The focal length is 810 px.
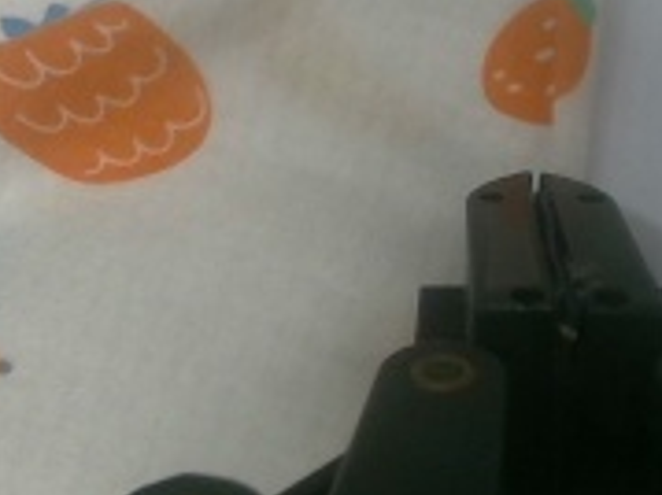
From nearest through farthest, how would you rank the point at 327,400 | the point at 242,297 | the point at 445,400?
the point at 445,400 < the point at 327,400 < the point at 242,297

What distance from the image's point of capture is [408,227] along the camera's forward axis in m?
0.094

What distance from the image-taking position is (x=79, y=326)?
11.3 centimetres

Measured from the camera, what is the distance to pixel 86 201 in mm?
117

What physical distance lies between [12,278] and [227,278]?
28 mm

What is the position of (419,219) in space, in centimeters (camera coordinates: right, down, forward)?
(1.1, -0.3, 9.4)

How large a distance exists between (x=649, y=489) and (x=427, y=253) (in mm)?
35

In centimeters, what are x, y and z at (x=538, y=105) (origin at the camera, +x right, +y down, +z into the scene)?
(3.1, -2.1, 11.5)

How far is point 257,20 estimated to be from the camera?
0.396 feet

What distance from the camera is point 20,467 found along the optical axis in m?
0.091

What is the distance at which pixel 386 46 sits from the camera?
0.118 meters

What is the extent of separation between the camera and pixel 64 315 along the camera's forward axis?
0.373ft

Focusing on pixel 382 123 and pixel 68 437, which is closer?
pixel 68 437

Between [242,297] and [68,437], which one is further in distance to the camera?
[242,297]

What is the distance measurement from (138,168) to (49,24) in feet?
0.085

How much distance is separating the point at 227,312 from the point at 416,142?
34 millimetres

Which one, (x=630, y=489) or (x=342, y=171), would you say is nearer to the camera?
(x=630, y=489)

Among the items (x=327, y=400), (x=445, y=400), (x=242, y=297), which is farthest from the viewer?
(x=242, y=297)

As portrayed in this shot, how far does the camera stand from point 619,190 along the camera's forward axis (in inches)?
4.39

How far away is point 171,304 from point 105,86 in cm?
3.3

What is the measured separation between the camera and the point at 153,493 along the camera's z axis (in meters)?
0.064

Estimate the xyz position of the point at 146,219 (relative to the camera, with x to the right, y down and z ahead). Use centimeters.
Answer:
(-2.5, -0.4, 11.6)
